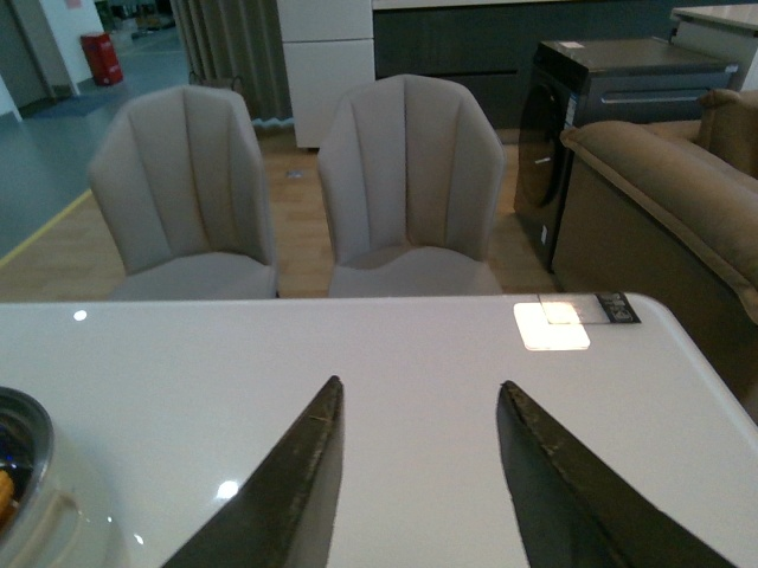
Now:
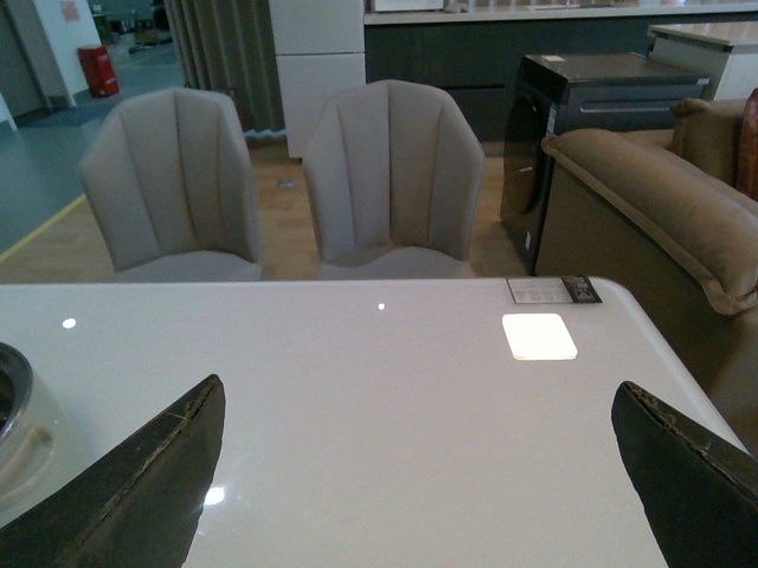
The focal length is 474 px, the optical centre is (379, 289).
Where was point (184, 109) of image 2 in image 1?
[193, 108]
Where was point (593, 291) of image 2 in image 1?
[631, 310]
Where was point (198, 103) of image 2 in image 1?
[208, 101]
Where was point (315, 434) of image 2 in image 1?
[347, 476]
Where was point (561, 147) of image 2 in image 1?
[582, 140]
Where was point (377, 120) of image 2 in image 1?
[394, 118]
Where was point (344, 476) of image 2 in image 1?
[380, 525]
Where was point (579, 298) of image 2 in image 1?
[616, 318]
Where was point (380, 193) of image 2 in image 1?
[397, 193]
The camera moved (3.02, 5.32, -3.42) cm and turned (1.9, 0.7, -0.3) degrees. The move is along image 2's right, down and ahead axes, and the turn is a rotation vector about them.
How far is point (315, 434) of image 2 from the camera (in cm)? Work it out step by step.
In image 1: (347, 476)
Lens distortion: small
Corrected for the turn = (347, 476) rotated by (-1.9, -0.7, 0.3) degrees = (340, 494)
Disparity in y = 494 − 434 = 60 px
Pixels from centre = 494 − 289 = 205 px
Depth = (focal length × move down − pixels from centre × move ahead) ÷ disparity = (474 × 5.32 − 205 × (-3.42)) ÷ 60 = (2521.68 − (-701.1)) ÷ 60 = 3222.78 ÷ 60 = 53.7 cm
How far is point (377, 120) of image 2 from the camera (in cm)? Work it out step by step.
In image 1: (394, 118)
Lens distortion: small
Corrected for the turn = (394, 118) rotated by (-1.9, -0.7, 0.3) degrees = (389, 136)
Disparity in y = 136 − 120 = 16 px
Pixels from centre = 136 − 289 = -153 px
Depth = (focal length × move down − pixels from centre × move ahead) ÷ disparity = (474 × 5.32 − (-153) × (-3.42)) ÷ 16 = (2521.68 − 523.26) ÷ 16 = 1998.42 ÷ 16 = 124.9 cm
